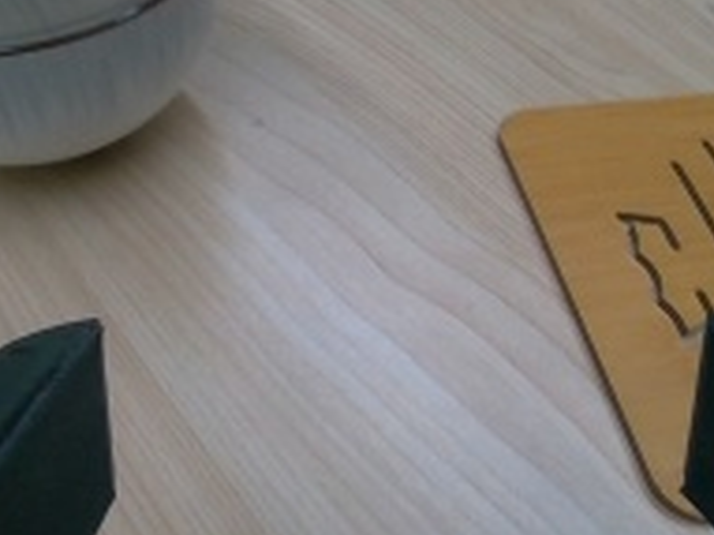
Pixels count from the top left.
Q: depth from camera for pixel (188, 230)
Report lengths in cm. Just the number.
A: 23
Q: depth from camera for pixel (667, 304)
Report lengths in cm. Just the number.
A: 23
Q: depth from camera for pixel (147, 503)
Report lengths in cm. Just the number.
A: 18
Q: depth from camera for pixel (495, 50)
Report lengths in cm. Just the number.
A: 29
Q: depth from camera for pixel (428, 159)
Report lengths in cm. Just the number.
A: 25
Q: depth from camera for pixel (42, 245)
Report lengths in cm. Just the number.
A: 22
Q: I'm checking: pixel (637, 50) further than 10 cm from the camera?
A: Yes
